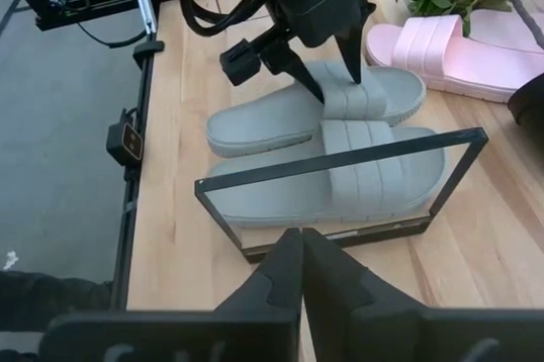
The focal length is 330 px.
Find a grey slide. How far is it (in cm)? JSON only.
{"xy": [270, 123], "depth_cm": 39.3}
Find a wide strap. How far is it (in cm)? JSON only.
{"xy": [428, 33], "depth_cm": 46.0}
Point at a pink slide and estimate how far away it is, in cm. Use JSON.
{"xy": [463, 67], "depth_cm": 45.4}
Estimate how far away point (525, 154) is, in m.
0.40
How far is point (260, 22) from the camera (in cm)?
56.6
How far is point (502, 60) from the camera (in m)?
0.45
